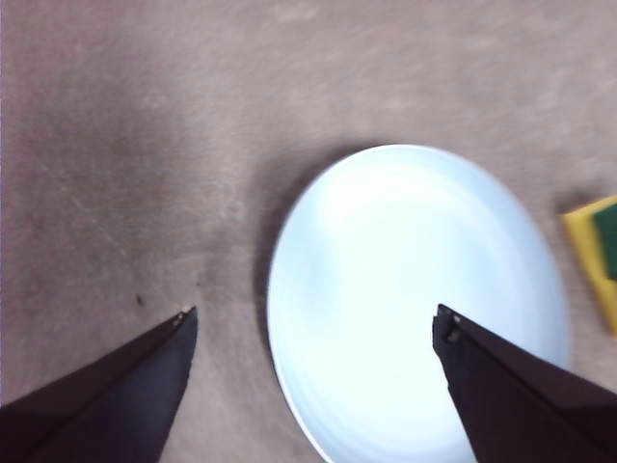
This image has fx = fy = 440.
The plate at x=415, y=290 is located 15.1 centimetres from the end effector's fingertips.
